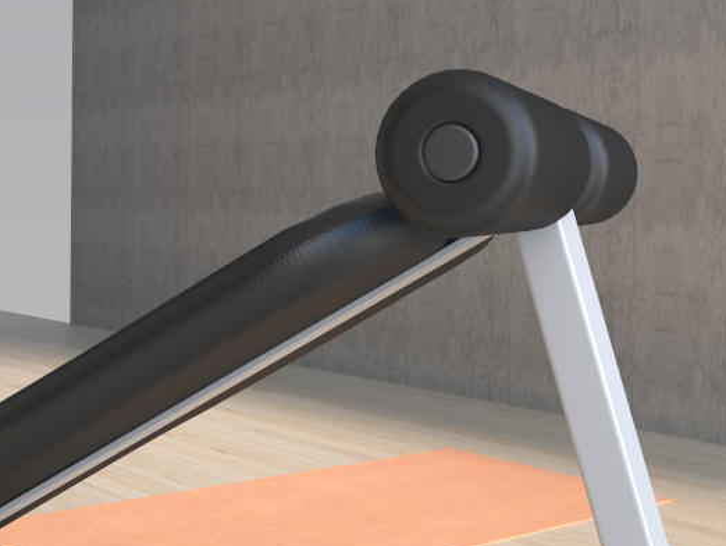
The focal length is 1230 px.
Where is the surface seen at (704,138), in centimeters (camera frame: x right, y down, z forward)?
(98, -39, 357)

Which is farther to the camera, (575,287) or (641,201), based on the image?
(641,201)

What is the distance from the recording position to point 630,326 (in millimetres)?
3788

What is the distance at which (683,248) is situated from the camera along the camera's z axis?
3634mm

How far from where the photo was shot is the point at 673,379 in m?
3.68

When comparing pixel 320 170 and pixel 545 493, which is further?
pixel 320 170

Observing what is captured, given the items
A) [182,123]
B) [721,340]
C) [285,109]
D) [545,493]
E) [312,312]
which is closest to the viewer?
[312,312]

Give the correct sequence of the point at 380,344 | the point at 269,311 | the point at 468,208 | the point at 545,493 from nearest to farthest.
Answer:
the point at 468,208 → the point at 269,311 → the point at 545,493 → the point at 380,344

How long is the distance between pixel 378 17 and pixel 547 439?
5.98 ft

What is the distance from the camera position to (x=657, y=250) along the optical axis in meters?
3.71

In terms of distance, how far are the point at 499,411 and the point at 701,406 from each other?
69cm

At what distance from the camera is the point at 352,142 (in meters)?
4.75

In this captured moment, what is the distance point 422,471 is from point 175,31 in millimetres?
3199

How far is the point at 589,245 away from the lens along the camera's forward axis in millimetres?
3897

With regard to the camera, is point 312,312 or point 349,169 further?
point 349,169

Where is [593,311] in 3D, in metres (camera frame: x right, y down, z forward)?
(0.14, 0.02, 0.79)

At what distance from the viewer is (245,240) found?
17.4 ft

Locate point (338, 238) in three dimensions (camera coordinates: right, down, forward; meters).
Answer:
(-0.01, -0.02, 0.67)

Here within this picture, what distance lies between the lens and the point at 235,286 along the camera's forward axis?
2.22ft

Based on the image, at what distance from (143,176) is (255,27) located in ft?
3.64

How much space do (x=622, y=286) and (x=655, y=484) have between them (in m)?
0.89

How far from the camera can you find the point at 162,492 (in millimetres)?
2863

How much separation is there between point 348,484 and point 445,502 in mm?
271
